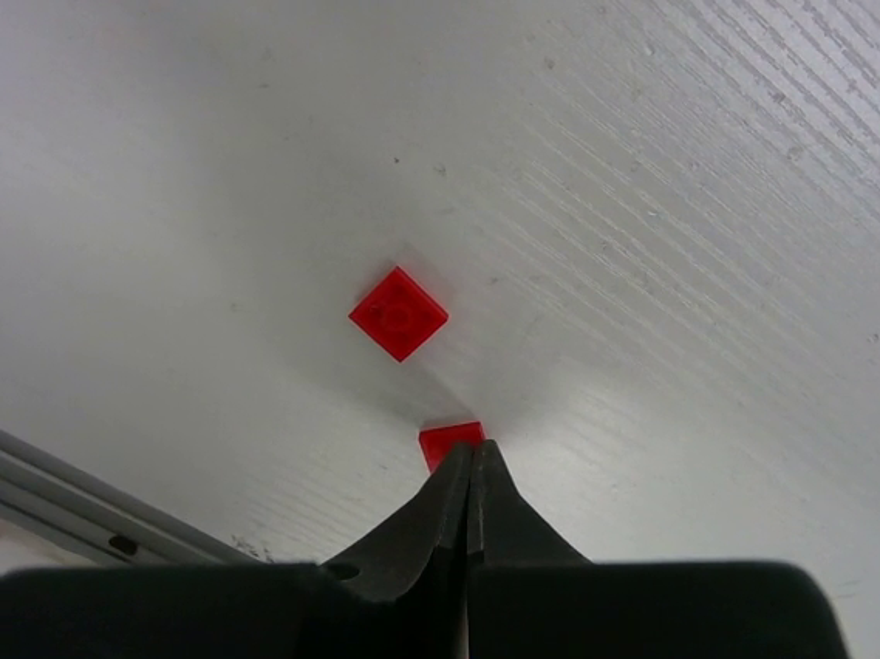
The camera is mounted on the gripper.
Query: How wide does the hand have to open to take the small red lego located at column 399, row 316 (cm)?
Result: 1.6 centimetres.
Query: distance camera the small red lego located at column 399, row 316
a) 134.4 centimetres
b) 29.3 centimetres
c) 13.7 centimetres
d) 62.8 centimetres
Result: c
